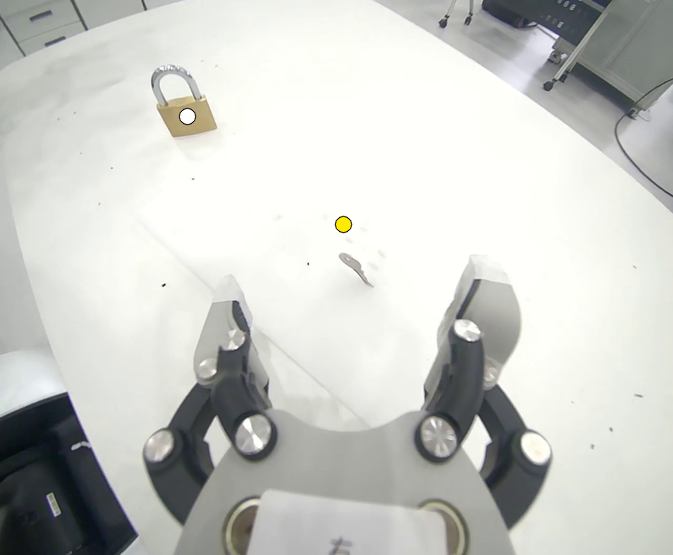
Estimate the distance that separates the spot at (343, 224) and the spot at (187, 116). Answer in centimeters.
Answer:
19 centimetres
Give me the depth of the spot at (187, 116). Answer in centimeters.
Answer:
24 centimetres
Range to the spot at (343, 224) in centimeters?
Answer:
21 centimetres
